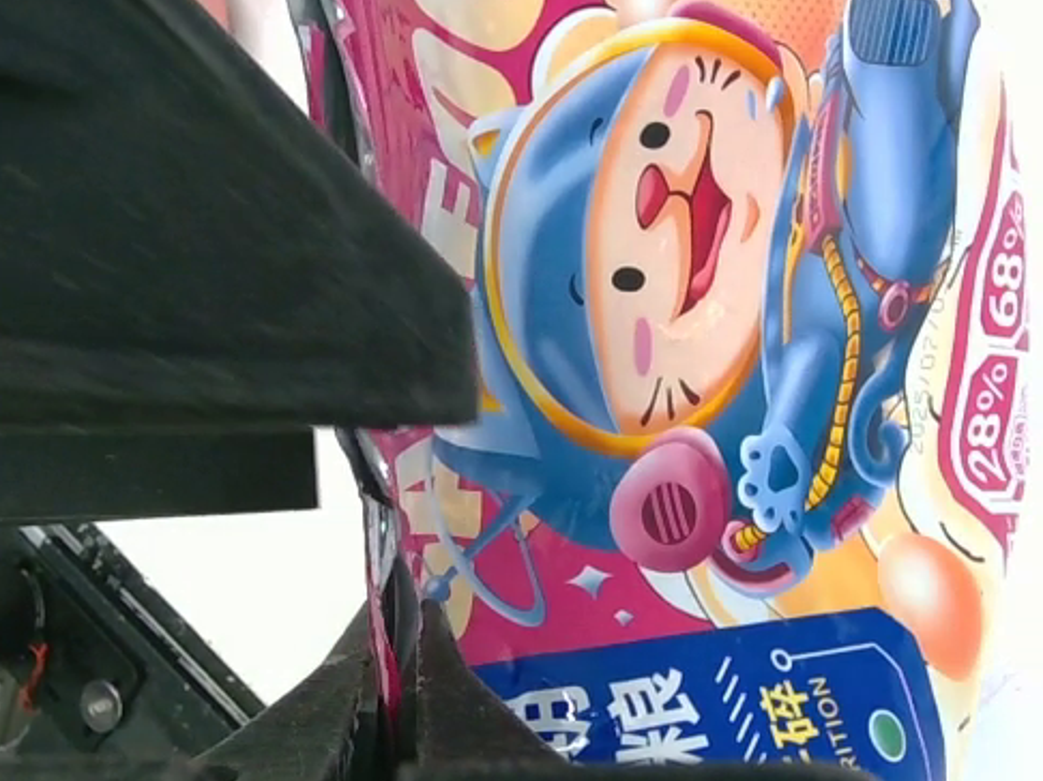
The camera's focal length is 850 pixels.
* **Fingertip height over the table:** 24.8 centimetres.
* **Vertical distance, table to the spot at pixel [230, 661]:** 0.0 centimetres.
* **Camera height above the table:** 38.2 centimetres.
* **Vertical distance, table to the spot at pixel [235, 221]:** 32.8 centimetres.
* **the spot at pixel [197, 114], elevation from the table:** 33.0 centimetres.
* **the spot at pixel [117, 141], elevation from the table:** 33.4 centimetres.
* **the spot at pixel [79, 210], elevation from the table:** 33.6 centimetres.
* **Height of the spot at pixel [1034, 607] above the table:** 0.0 centimetres.
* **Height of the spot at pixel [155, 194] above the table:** 33.3 centimetres.
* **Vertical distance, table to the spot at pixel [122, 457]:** 28.3 centimetres.
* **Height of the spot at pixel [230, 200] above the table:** 32.8 centimetres.
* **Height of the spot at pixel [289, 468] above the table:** 26.7 centimetres.
